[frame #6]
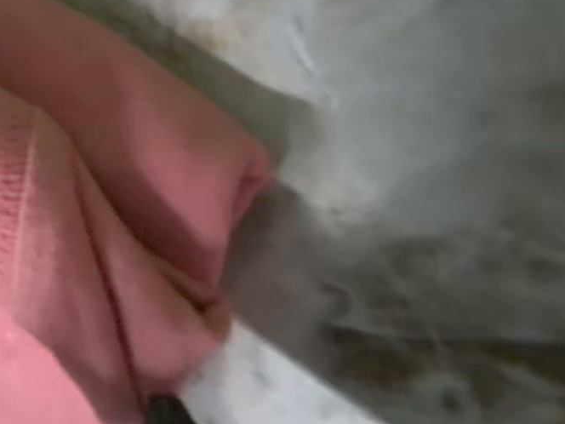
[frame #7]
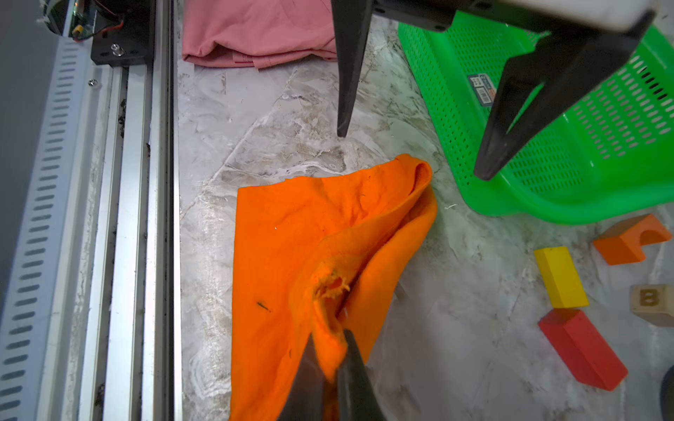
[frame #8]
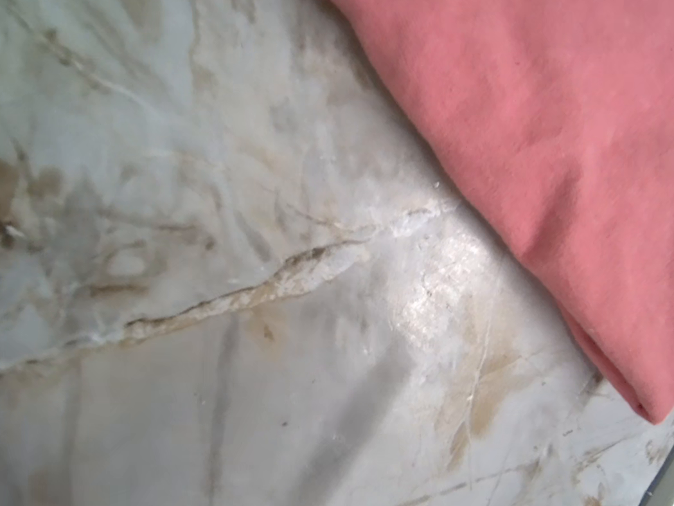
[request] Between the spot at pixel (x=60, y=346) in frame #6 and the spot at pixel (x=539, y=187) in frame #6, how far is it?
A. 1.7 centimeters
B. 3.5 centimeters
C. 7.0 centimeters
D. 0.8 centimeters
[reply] C
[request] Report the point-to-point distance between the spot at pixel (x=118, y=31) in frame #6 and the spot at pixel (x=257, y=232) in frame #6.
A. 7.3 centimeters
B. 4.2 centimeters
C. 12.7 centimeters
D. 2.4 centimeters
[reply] B
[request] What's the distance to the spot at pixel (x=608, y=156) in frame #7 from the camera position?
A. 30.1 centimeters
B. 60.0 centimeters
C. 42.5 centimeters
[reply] A
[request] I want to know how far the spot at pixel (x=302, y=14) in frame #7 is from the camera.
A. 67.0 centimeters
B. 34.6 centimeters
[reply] B
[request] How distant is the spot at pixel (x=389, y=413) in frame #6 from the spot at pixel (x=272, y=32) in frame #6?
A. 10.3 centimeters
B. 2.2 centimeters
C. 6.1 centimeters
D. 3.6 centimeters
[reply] C
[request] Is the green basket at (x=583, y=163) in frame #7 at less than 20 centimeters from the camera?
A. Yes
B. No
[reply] B
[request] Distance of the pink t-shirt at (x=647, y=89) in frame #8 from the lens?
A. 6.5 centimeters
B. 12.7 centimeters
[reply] B
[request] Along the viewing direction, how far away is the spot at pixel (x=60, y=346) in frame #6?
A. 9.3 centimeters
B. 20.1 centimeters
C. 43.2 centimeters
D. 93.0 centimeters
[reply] A
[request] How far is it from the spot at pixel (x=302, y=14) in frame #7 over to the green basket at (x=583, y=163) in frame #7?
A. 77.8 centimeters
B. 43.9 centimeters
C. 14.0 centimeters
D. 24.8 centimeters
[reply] B
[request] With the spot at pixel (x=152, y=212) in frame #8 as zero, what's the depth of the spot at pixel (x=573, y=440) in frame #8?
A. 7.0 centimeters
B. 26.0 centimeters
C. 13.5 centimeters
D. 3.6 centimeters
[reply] D
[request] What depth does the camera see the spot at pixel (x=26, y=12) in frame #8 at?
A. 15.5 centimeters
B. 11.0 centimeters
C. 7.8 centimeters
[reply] B
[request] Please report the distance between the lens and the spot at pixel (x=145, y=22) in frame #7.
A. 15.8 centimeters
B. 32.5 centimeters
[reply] B
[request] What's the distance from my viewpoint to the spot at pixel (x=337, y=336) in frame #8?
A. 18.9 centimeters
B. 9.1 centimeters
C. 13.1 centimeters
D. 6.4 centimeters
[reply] C
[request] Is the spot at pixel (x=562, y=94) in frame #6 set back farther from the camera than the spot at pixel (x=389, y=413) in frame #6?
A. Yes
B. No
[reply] B
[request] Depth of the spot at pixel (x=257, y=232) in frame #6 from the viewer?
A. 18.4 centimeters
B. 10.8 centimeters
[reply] B
